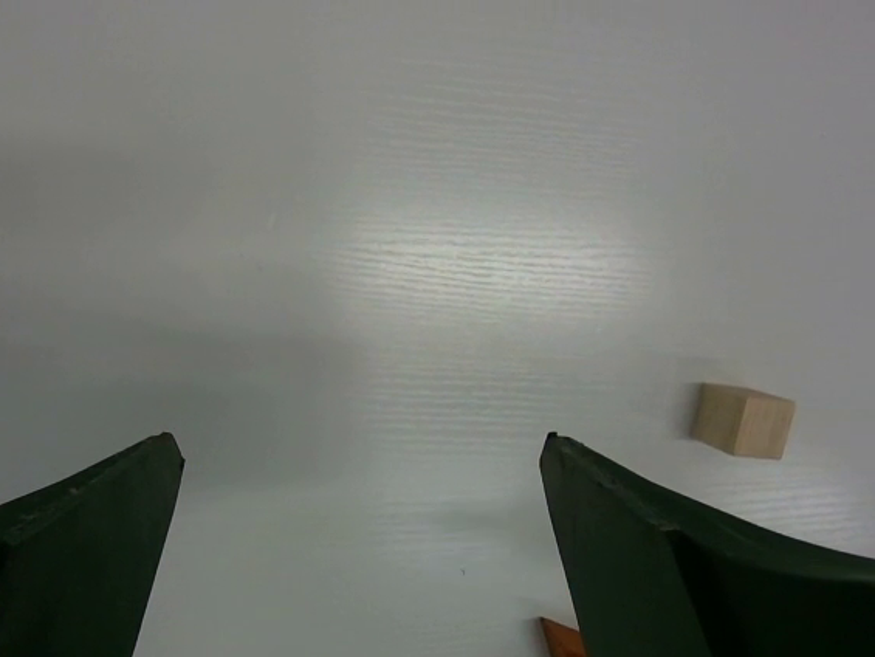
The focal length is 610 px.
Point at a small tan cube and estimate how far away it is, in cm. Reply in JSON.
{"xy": [742, 422], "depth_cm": 28.4}
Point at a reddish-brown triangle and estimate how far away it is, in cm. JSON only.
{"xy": [567, 650], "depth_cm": 30.1}
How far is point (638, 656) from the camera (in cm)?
9.4
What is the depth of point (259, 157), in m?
0.245
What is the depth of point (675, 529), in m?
0.084
